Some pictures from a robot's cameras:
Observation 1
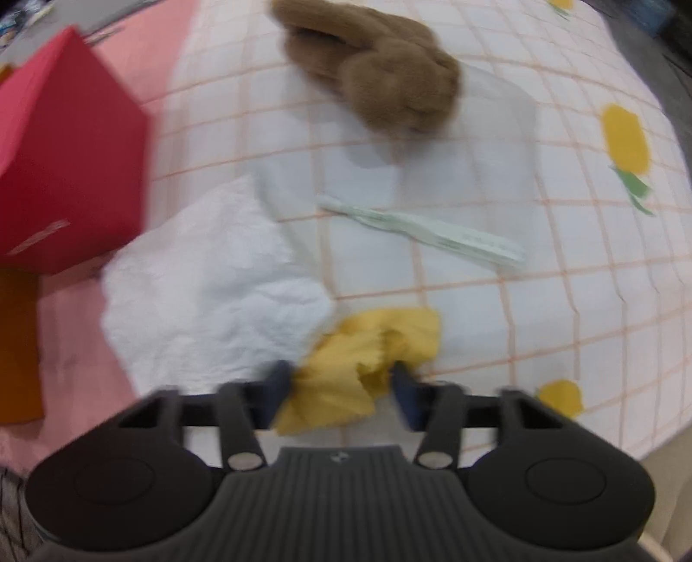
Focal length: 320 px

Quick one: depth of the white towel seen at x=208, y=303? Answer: 6.5 in
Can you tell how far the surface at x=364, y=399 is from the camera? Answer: 5.2 in
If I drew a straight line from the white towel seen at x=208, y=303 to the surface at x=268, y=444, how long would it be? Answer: 3.2 in
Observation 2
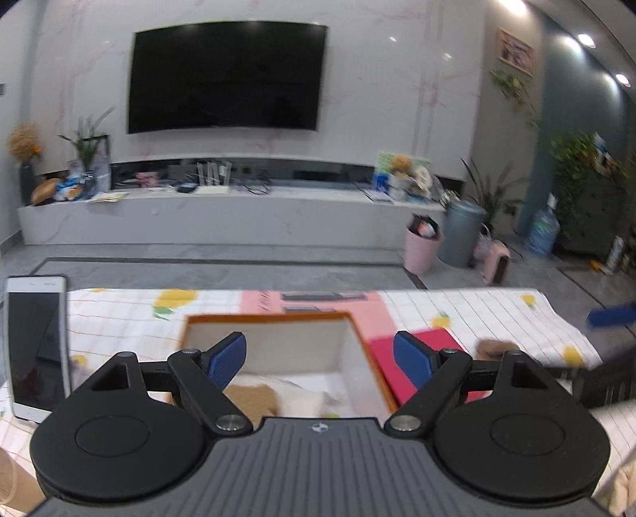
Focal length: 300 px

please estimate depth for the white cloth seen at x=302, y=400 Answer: 13.6 in
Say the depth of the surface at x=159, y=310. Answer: 19.0 in
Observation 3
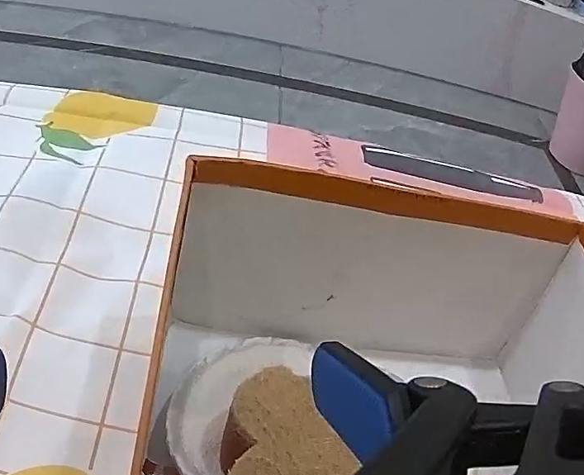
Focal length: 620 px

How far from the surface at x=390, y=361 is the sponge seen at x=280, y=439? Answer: 5.4 in
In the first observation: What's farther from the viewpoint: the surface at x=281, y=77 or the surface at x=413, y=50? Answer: The surface at x=281, y=77
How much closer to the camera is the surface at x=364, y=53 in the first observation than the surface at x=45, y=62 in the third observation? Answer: 44.9 in
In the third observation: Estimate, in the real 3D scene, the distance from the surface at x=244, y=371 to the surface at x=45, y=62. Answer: 47.8 in
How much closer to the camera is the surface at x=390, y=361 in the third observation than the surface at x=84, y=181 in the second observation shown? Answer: 41.1 in
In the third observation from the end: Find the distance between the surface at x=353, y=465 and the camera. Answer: 2.1 in
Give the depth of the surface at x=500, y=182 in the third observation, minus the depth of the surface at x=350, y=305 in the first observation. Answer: 13.8 in
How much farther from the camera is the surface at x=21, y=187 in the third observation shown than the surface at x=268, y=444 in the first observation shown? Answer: 8.7 in
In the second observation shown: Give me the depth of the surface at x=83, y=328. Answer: 15.9 in
